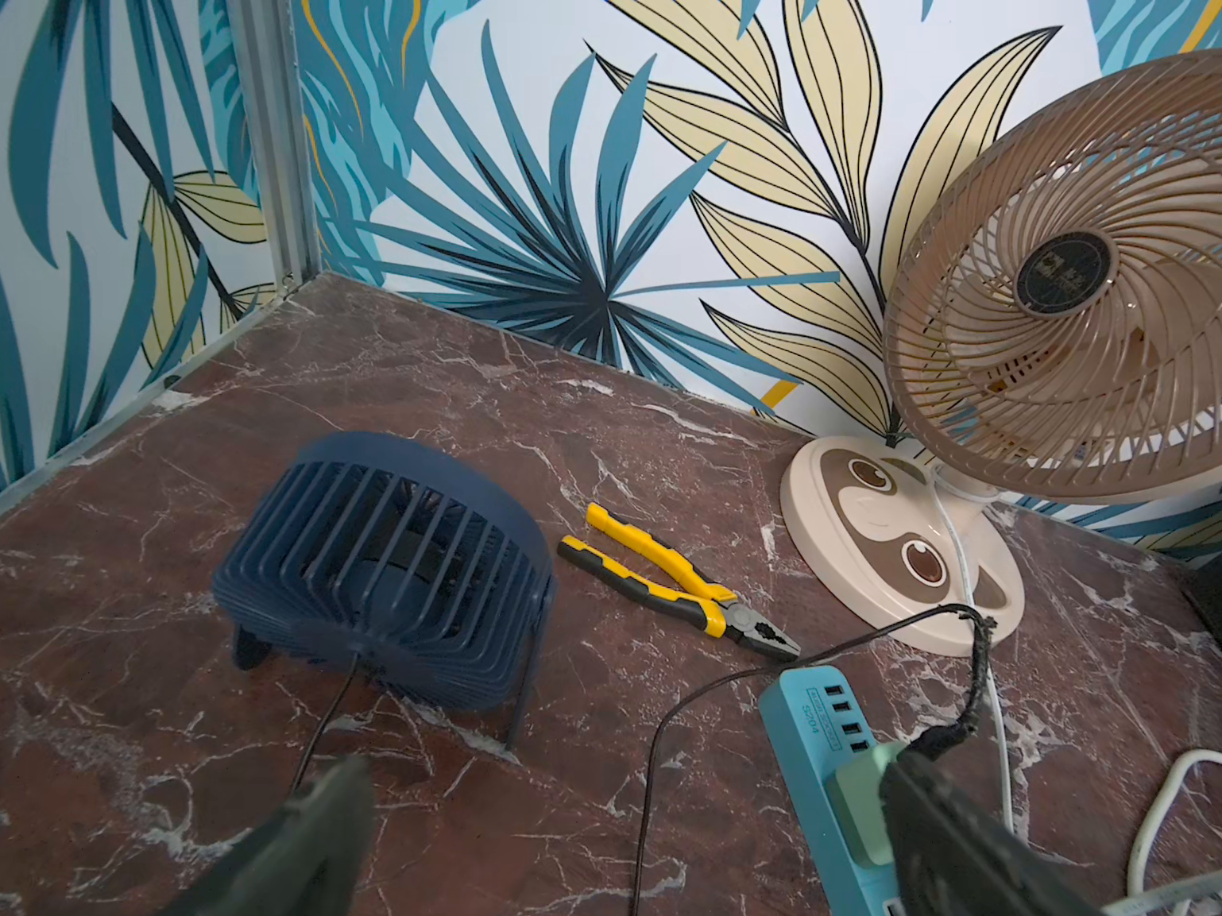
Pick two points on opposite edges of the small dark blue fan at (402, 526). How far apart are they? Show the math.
True size ≈ 9.1 cm
Edges: (362, 667), (425, 447)
Apparent size = √((425 − 362)² + (667 − 447)²) = 229 px
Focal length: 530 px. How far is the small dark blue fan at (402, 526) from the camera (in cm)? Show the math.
Depth = focal length × true size ÷ apparent size = 530 × 9.1 ÷ 229 = 21.1 cm
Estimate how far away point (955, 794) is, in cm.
8.0
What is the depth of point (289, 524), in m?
0.196
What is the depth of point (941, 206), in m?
0.393
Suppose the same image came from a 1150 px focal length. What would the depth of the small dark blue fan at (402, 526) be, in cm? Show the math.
Depth = focal length × true size ÷ apparent size = 1150 × 9.1 ÷ 229 = 45.7 cm
